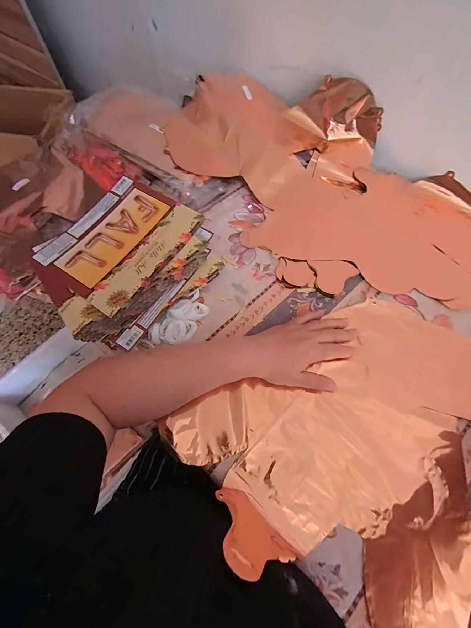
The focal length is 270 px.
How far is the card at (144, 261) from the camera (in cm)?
38.2
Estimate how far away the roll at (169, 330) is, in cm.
38.5
